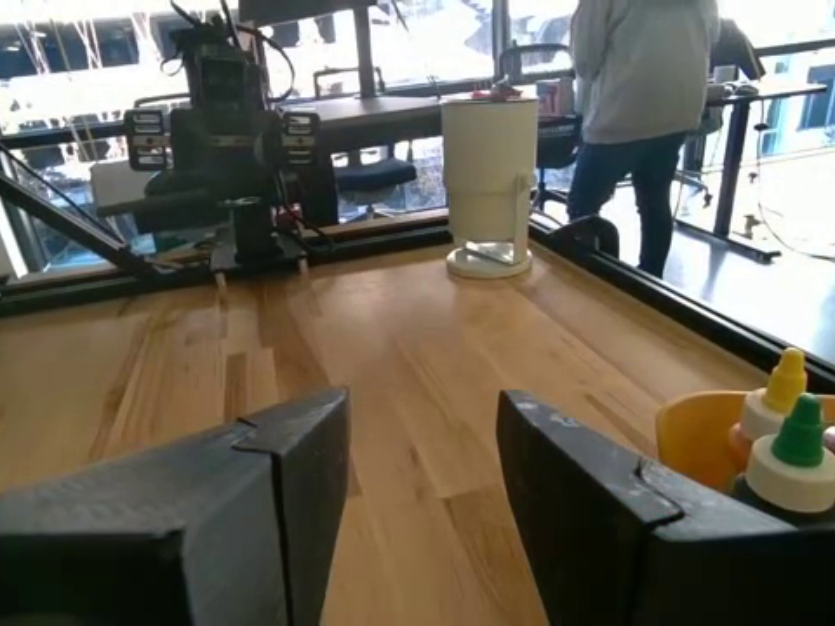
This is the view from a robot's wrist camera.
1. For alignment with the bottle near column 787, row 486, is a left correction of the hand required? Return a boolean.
false
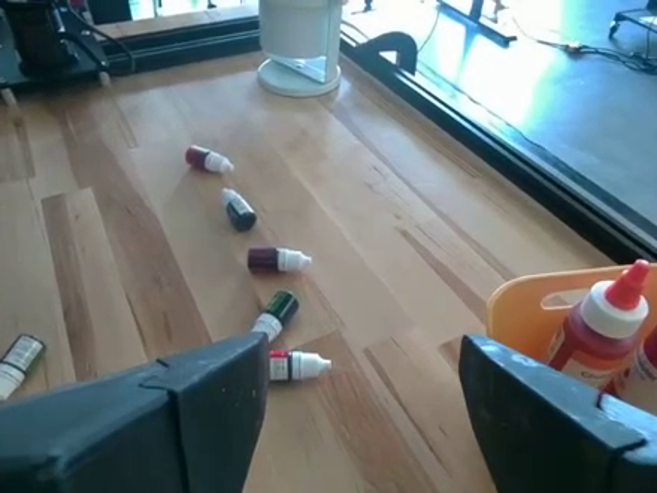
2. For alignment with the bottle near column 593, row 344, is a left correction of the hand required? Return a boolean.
false
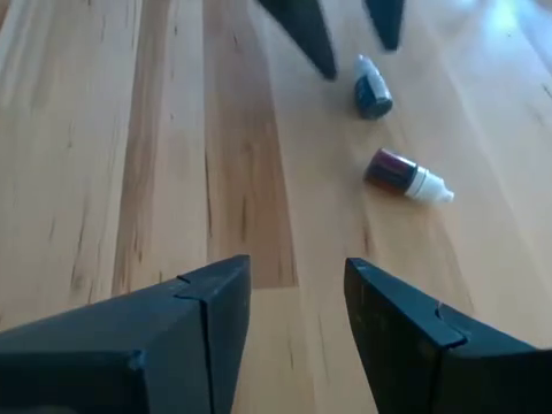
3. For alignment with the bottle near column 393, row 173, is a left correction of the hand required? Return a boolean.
false
